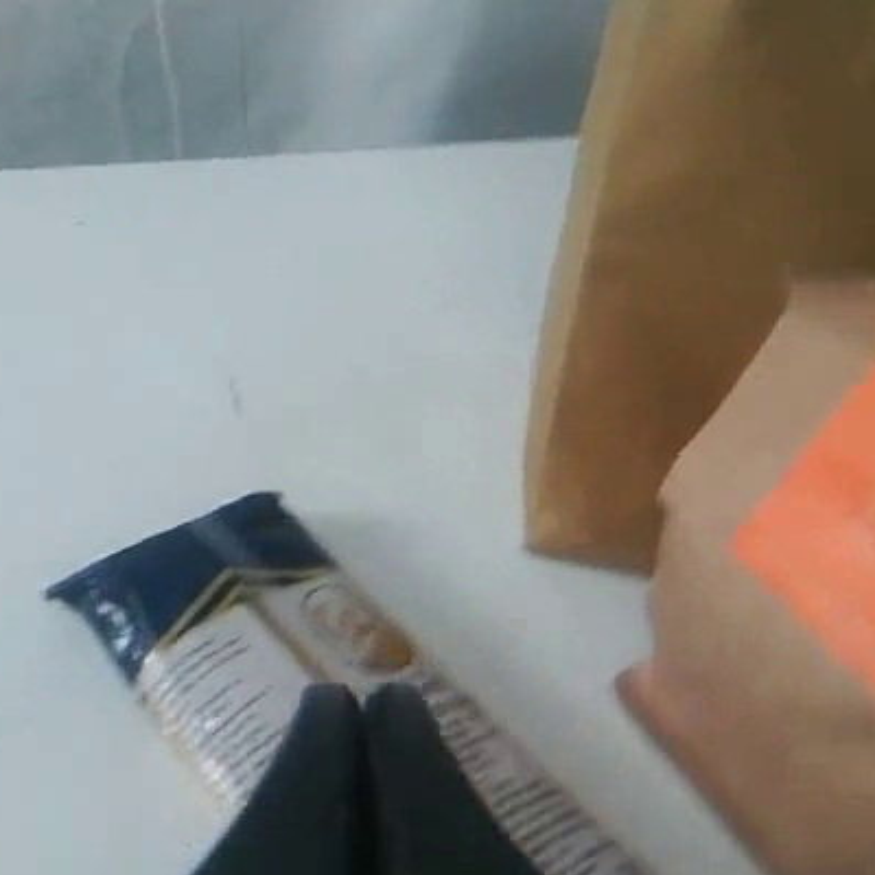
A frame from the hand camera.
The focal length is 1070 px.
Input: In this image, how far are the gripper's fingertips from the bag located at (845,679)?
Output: 19.4 cm
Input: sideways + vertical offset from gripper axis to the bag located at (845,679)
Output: 12.1 cm right; 7.0 cm down
